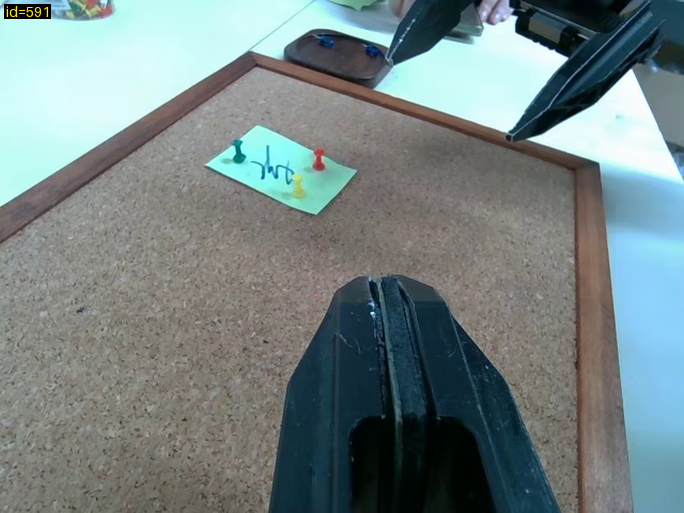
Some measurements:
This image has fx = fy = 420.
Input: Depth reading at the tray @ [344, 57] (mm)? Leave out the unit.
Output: 364
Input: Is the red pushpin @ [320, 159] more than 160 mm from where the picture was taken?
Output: yep
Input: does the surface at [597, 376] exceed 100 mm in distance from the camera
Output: yep
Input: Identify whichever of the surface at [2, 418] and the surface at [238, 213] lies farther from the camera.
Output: surface at [238, 213]
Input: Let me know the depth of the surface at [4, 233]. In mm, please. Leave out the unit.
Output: 191
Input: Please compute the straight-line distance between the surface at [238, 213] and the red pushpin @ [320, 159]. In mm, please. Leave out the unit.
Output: 63
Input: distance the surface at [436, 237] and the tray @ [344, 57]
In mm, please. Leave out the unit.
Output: 219
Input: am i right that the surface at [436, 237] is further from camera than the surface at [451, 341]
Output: yep
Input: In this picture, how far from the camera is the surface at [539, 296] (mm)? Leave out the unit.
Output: 211
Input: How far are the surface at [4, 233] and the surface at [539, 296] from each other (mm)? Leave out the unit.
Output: 259
